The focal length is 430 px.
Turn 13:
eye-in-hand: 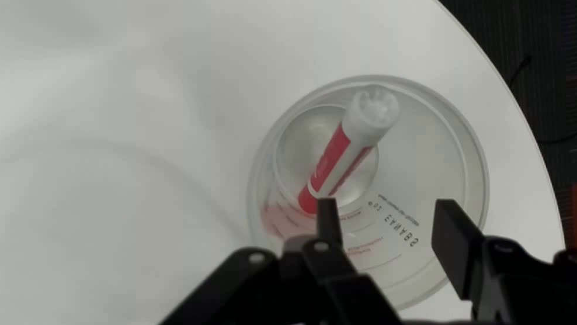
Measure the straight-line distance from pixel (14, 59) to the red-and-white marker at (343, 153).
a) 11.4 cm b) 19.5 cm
b
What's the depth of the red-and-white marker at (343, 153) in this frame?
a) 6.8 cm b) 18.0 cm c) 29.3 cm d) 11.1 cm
b
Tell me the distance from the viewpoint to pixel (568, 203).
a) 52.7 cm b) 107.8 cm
b
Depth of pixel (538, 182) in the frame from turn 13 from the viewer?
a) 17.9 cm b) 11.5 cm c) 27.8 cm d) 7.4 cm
c
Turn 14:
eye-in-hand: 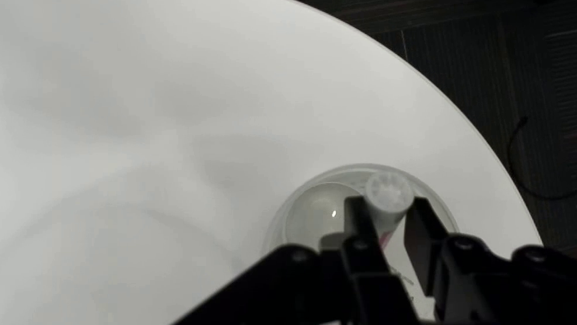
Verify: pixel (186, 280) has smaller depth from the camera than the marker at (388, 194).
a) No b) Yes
a
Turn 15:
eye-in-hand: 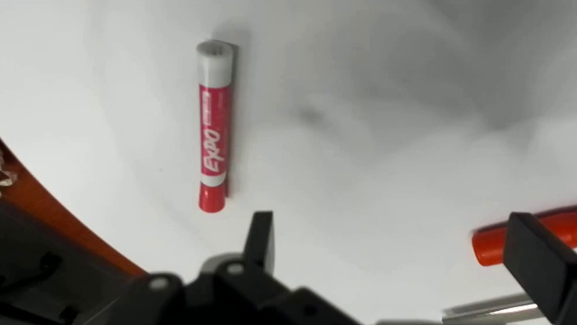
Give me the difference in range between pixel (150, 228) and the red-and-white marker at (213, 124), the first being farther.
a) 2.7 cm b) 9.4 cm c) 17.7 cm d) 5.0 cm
b
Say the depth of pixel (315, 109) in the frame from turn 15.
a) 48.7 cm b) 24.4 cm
b
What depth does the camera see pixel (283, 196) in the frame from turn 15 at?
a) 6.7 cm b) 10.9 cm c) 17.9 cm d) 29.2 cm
d
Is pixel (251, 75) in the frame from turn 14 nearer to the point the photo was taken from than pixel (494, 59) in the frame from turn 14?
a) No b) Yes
b
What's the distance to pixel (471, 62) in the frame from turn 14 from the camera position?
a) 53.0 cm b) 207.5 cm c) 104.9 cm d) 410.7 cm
c
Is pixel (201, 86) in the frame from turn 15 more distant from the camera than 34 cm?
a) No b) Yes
a
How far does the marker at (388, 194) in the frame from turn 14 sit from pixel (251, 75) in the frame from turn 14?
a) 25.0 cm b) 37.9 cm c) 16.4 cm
c
